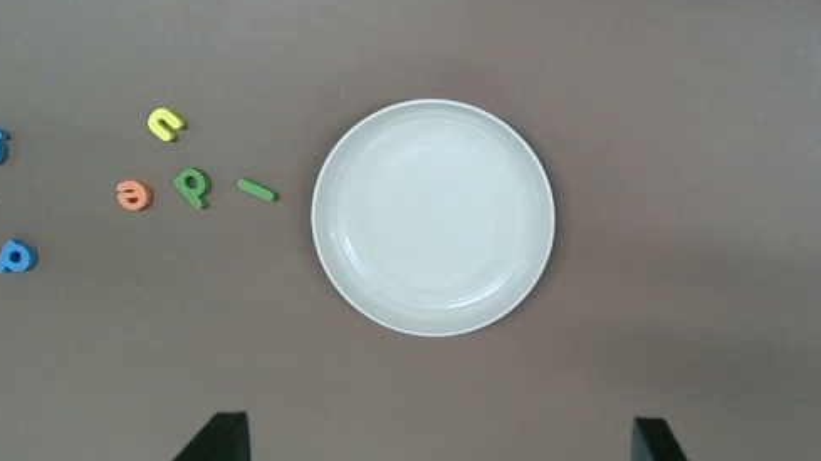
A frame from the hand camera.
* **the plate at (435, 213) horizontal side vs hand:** Left.
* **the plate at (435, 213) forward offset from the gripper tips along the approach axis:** 391 mm.
